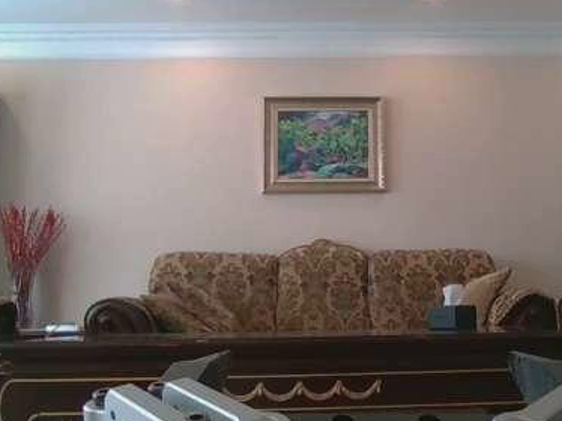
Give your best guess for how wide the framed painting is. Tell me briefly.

I'd say 0.77m.

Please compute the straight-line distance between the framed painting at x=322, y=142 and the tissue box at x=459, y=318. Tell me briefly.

Looks like 2.15m.

